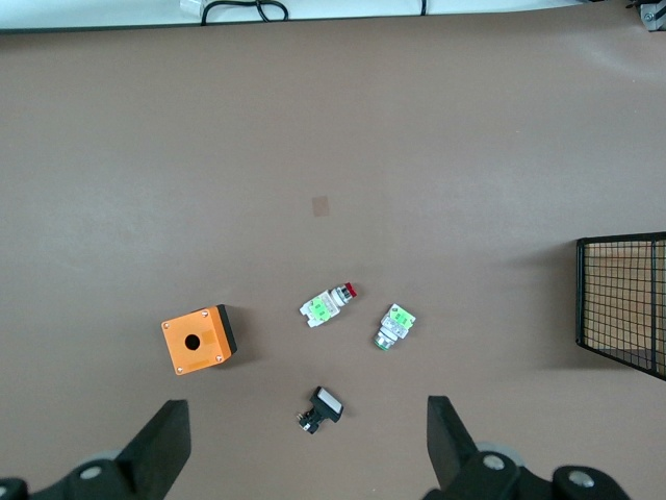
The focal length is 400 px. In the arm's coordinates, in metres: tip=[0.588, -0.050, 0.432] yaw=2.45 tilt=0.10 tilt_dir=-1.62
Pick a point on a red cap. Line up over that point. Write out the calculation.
Red cap: pixel (351, 291)
Spot straight below the gripper: (347, 295)
Error right in the image ≈ 0.006 m
Error up in the image ≈ 0.006 m
Image right, in the arm's axes = (cos(yaw), sin(yaw)) = (cos(2.45), sin(2.45)) = (-0.770, 0.638)
Image up, in the arm's axes = (-sin(yaw), cos(yaw)) = (-0.638, -0.770)
Move = error right × image right + error up × image up = 0.006 × (-0.770, 0.638) + 0.006 × (-0.638, -0.770) = (-0.008, -0.001) m
Goal = tip + move = (0.588, -0.050) + (-0.008, -0.001) = (0.580, -0.051) m
Distance to move = √((-0.008)² + (-0.001)²) = 0.008 m
Lined up before the move (within 0.02 m)? 0.008 < 0.02, so yes
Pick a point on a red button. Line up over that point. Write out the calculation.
Red button: pixel (328, 304)
Spot straight below the gripper: (347, 295)
Error right in the image ≈ -0.028 m
Error up in the image ≈ -0.013 m
Image right, in the arm's axes = (cos(yaw), sin(yaw)) = (cos(2.45), sin(2.45)) = (-0.770, 0.638)
Image up, in the arm's axes = (-sin(yaw), cos(yaw)) = (-0.638, -0.770)
Move = error right × image right + error up × image up = -0.028 × (-0.770, 0.638) + (-0.013) × (-0.638, -0.770) = (0.030, -0.008) m
Goal = tip + move = (0.588, -0.050) + (0.030, -0.008) = (0.618, -0.058) m
Distance to move = √(0.030² + (-0.008)²) = 0.031 m
Lined up before the move (within 0.02 m)? 0.031 ≥ 0.02, so no
